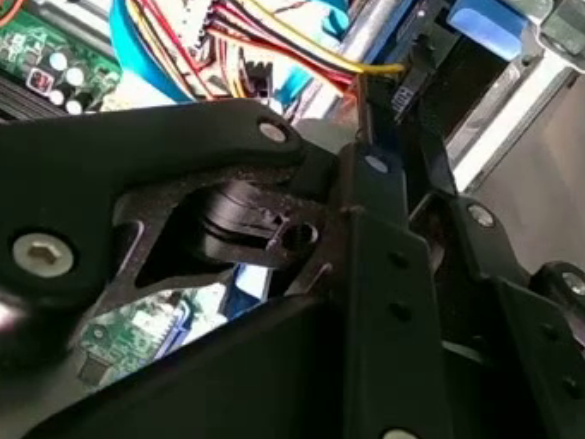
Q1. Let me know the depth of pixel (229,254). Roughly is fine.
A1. 12 cm

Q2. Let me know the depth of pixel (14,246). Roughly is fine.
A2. 7 cm

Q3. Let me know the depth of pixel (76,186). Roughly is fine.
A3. 8 cm

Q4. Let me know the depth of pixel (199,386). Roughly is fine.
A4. 7 cm

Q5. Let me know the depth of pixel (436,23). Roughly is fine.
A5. 15 cm

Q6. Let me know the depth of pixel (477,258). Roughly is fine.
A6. 11 cm

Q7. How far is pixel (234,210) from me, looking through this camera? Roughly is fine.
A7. 11 cm

